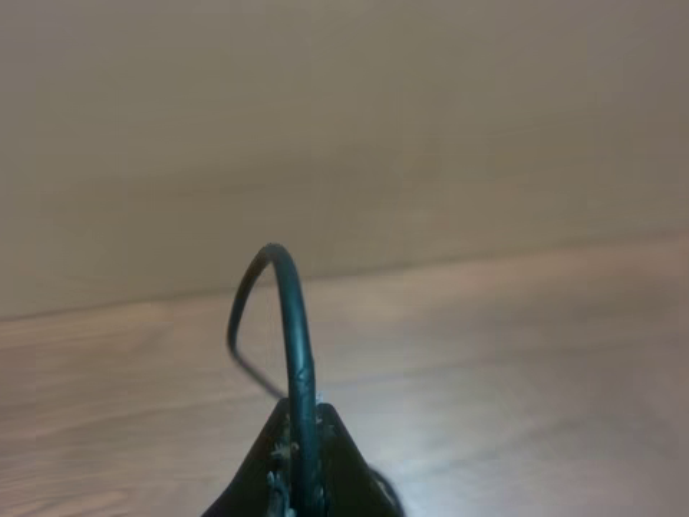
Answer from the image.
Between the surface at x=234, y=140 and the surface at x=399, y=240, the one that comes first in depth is the surface at x=234, y=140.
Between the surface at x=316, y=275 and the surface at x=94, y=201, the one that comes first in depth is the surface at x=94, y=201.
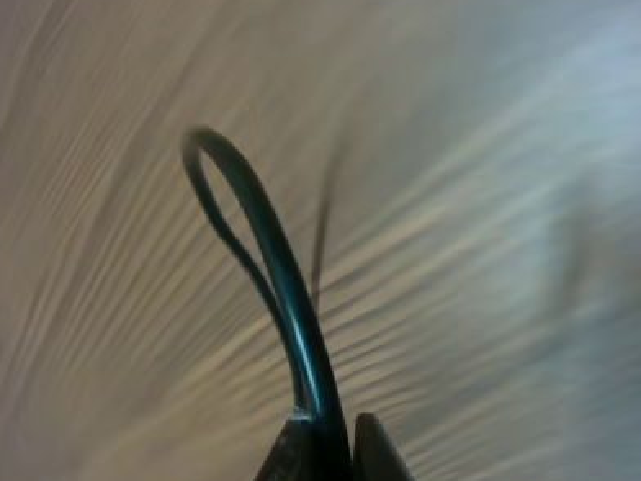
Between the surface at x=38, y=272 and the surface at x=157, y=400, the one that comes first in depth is the surface at x=157, y=400.
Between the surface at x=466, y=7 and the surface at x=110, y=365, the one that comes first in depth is the surface at x=466, y=7.
